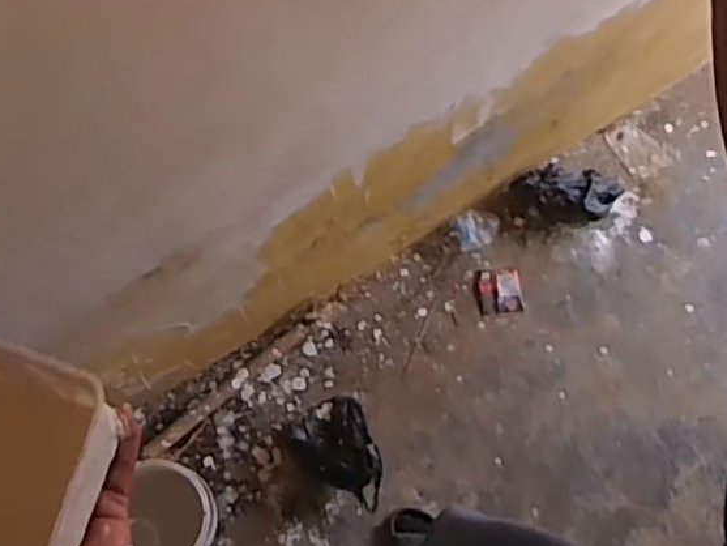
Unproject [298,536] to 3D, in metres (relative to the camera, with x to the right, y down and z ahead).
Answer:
(-0.119, 0.478, 1.439)

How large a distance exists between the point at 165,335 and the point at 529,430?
2.393 ft

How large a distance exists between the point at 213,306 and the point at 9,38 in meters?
0.75

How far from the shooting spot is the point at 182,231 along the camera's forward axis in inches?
37.11

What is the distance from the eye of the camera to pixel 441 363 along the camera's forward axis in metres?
1.56

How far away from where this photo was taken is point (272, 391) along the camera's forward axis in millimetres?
1518

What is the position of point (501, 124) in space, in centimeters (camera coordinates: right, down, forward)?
(22.7, -24.3, 133.7)

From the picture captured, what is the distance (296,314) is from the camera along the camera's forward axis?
1.54 meters

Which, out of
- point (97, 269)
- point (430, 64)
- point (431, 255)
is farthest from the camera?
point (431, 255)

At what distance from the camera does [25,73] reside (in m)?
0.58

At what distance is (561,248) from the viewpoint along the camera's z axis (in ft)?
5.38

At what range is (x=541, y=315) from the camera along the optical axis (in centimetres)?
161.8

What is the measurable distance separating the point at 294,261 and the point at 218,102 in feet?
1.77

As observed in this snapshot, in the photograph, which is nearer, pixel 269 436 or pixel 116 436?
pixel 116 436

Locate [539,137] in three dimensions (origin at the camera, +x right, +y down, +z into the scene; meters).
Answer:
(0.327, -0.250, 1.513)

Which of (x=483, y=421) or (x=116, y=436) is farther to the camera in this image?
(x=483, y=421)

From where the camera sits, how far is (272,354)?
152.9 centimetres

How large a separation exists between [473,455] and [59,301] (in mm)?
894

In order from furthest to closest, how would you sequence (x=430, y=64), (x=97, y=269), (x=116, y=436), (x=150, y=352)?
(x=150, y=352) → (x=430, y=64) → (x=97, y=269) → (x=116, y=436)

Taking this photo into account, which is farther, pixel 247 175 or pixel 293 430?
pixel 293 430

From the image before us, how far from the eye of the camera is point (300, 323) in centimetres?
154.2

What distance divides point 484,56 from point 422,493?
0.81m

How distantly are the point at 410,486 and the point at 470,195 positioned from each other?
56.7 centimetres
